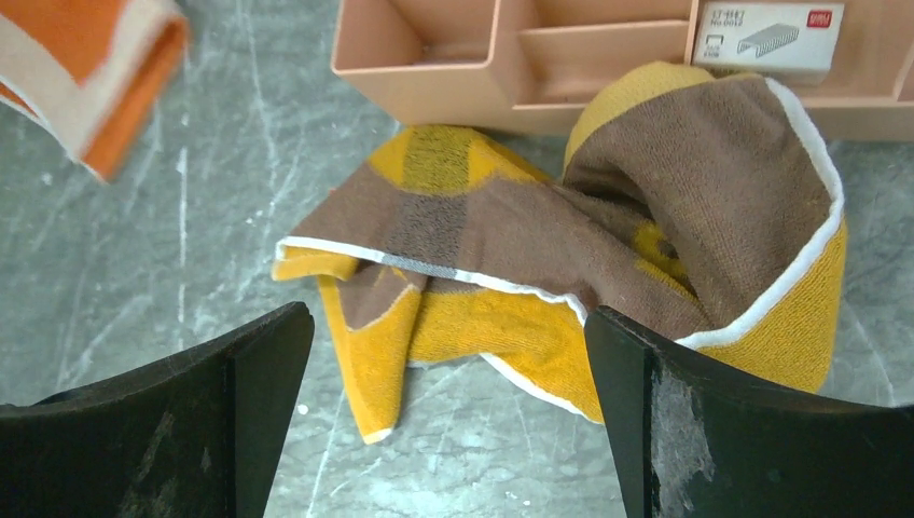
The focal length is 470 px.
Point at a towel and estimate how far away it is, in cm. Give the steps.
Location: (465, 254)
Opposite edges: (319, 287), (842, 211)
Size in pixels = sqrt((842 - 319)^2 + (287 - 211)^2) = 528 px
Physical size: about 28.1 cm
Distance from the camera = focal length * physical size / size in pixels = 470 * 28.1 / 528 = 25.0 cm
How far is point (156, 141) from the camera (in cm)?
39.6
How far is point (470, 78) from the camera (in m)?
0.217
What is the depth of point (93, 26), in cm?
41.6
